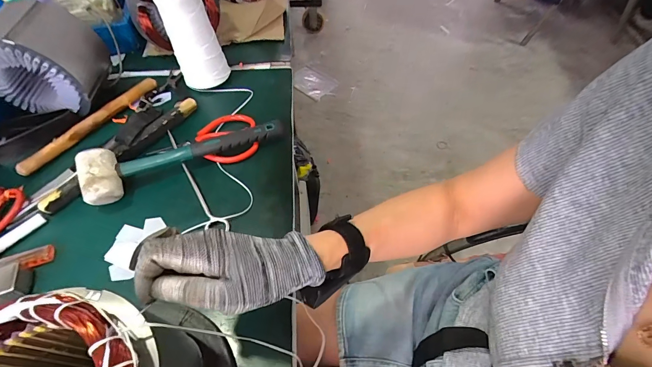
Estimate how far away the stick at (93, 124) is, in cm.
54.4
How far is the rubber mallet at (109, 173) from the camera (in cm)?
48.3
